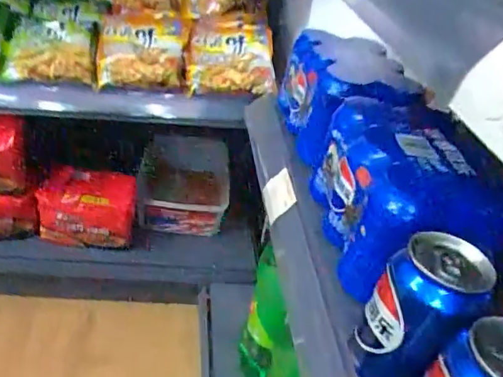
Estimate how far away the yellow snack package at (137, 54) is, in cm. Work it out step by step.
Edge pixels: (97, 43), (187, 42)
Physical span ≈ 16.1 cm
Span in pixels = sqrt((187 - 97)^2 + (43 - 42)^2) = 90 px
Focal length ≈ 500 px
Depth = focal length * physical span / span in pixels = 500 * 16.1 / 90 = 89.4 cm
